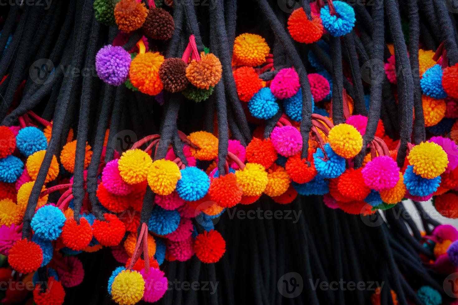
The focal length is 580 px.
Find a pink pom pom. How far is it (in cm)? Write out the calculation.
Location: (381, 173)
Opposite edges: (364, 180), (397, 166)
Apparent span = √((397 − 364)² + (180 − 166)²) = 36 px
Physical span ≈ 2.9 cm
Depth = focal length × physical span ÷ apparent span = 580 × 2.9 ÷ 36 = 46.7 cm
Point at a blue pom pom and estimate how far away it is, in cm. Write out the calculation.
Location: (420, 183)
Opposite edges: (404, 177), (437, 190)
Apparent span = √((437 − 404)² + (190 − 177)²) = 35 px
Physical span ≈ 2.9 cm
Depth = focal length × physical span ÷ apparent span = 580 × 2.9 ÷ 35 = 48.1 cm
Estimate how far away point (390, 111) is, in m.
0.543
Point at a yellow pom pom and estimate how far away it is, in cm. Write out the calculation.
Location: (428, 159)
Opposite edges: (410, 152), (446, 167)
Apparent span = √((446 − 410)² + (167 − 152)²) = 39 px
Physical span ≈ 3.1 cm
Depth = focal length × physical span ÷ apparent span = 580 × 3.1 ÷ 39 = 46.1 cm
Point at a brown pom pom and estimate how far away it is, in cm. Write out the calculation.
Location: (204, 71)
Opposite edges: (191, 82), (219, 59)
Apparent span = √((219 − 191)² + (82 − 59)²) = 36 px
Physical span ≈ 2.8 cm
Depth = focal length × physical span ÷ apparent span = 580 × 2.8 ÷ 36 = 45.1 cm
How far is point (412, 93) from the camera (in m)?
0.503
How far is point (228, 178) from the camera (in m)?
0.454
